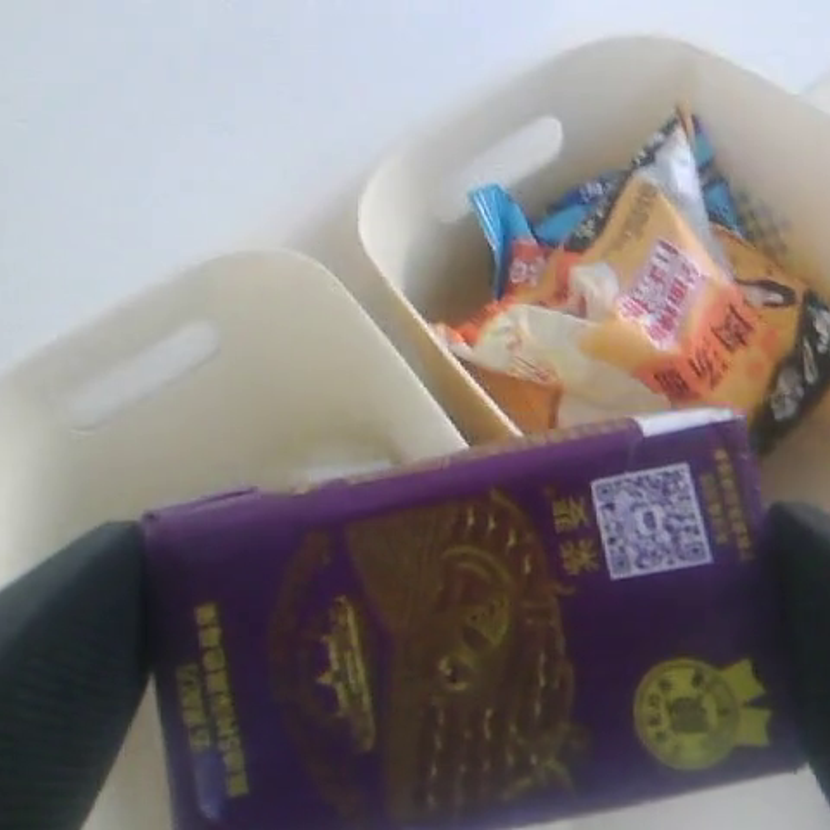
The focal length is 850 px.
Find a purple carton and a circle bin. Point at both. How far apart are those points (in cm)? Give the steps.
Purple carton: at (509, 635), depth: about 8.2 cm
Circle bin: at (242, 376), depth: about 41.0 cm
Difference in the image plane: about 10.9 cm
Depth difference = 41.0 - 8.2 = 32.8 cm
Distance = sqrt(difference in the image plane^2 + depth difference^2) = sqrt(10.9^2 + 32.8^2) = 34.6 cm
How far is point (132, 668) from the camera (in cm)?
10.7
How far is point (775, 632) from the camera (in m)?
0.105
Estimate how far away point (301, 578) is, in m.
0.104
